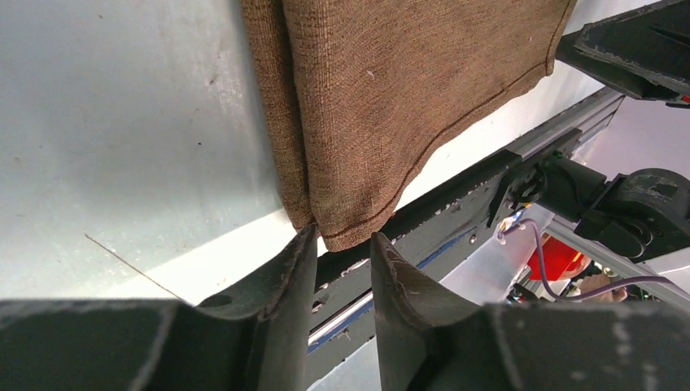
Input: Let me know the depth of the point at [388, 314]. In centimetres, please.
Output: 8.6 cm
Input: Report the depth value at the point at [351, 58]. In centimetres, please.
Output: 12.3 cm
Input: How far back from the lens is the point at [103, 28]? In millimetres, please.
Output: 82 mm
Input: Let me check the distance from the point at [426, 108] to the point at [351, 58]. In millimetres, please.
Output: 76 mm
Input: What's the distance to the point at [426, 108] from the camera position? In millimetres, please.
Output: 187 mm
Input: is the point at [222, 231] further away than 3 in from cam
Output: yes
